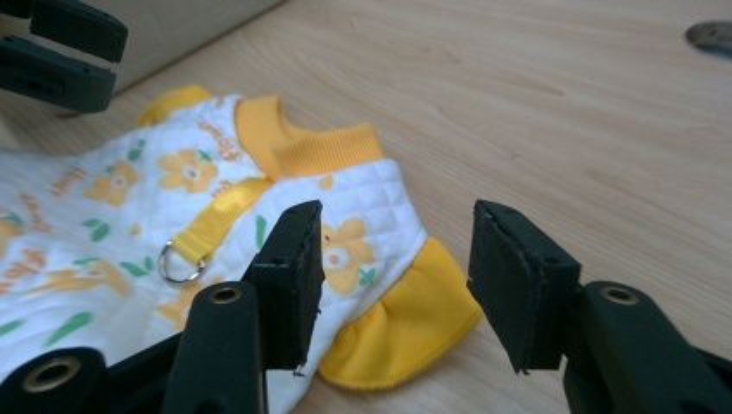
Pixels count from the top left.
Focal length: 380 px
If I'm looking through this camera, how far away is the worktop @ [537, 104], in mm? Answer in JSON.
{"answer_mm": 223}
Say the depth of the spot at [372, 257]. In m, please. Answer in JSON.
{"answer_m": 0.143}
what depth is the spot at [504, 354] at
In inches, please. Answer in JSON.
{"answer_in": 5.5}
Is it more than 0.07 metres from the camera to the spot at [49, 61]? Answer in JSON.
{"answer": true}
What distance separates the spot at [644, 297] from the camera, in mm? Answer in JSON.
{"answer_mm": 65}
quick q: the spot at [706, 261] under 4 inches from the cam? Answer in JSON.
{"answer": false}
